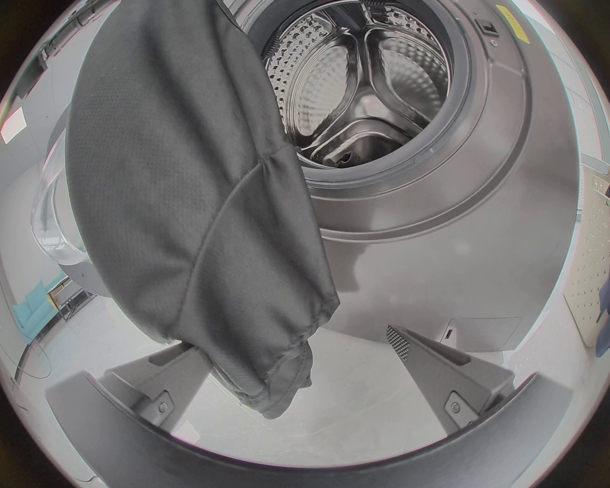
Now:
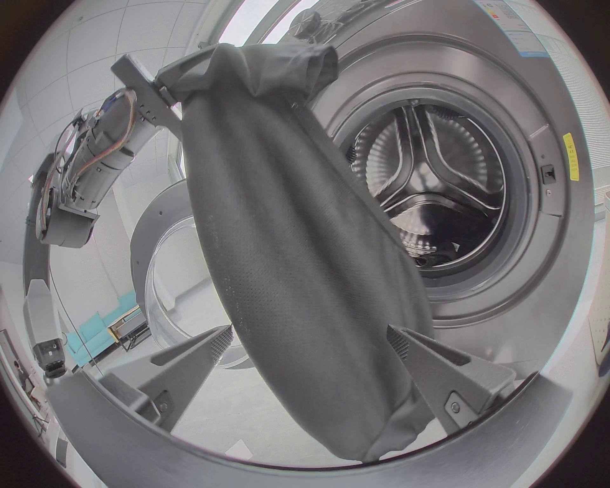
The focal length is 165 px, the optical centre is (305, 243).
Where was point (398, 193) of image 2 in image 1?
[339, 121]
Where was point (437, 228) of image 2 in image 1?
hidden
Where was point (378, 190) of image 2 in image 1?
[318, 120]
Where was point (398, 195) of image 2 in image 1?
[338, 123]
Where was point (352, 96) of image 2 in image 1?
out of view
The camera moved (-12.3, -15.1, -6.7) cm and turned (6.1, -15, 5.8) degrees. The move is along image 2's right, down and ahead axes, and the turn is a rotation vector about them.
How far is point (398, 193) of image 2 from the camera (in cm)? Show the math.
Same point in image 1: (339, 121)
Lens distortion: too large to triangulate
Estimated depth ≈ 44.8 cm
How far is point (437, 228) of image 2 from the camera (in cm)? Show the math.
Same point in image 1: hidden, so can't triangulate
Estimated depth ≈ 42.3 cm
